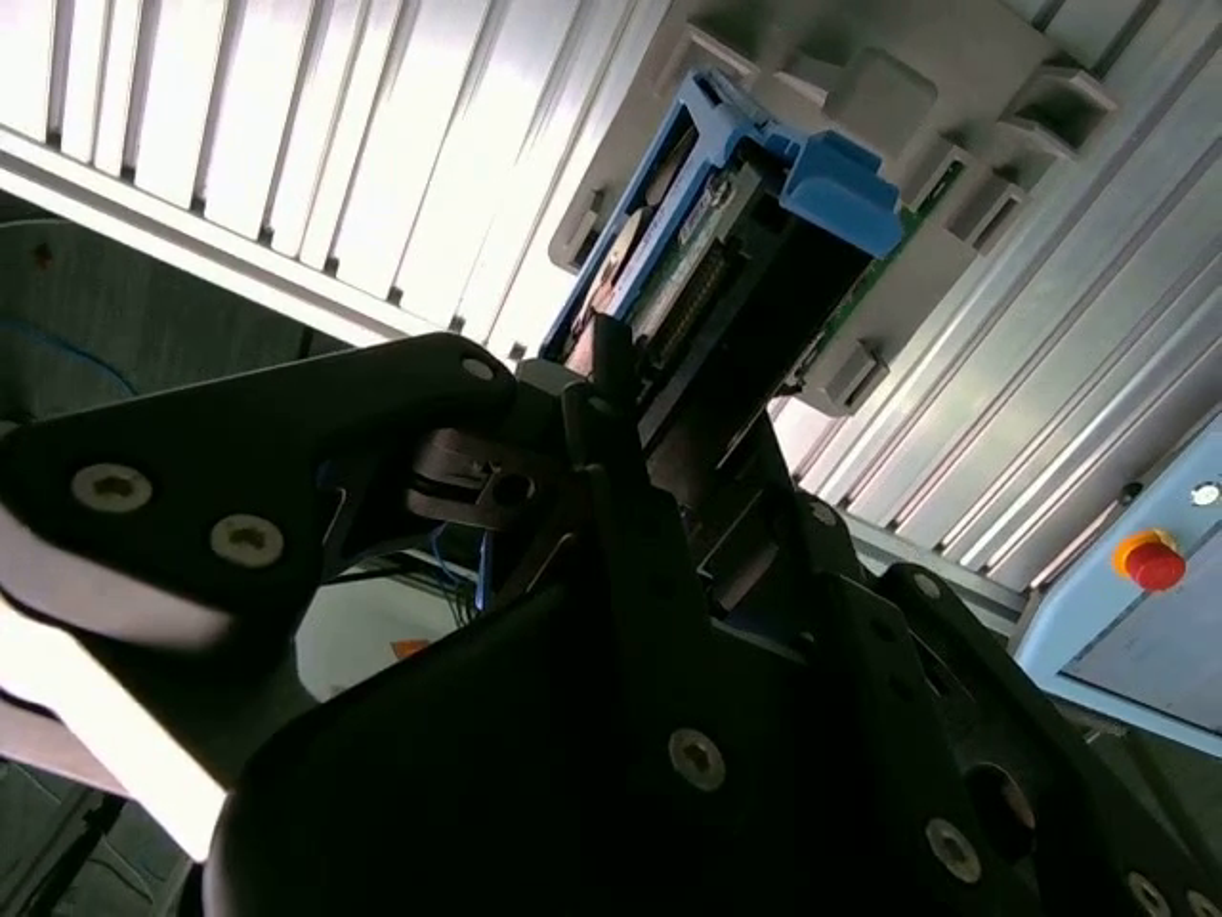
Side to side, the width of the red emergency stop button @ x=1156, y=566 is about 3.1 cm.
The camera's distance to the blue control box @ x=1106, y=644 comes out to 50.5 cm.
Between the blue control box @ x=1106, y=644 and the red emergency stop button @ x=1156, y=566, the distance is 8.6 cm.
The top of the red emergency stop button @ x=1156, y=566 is 5.8 cm above the work surface.
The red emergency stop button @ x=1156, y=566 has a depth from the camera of 44.5 cm.
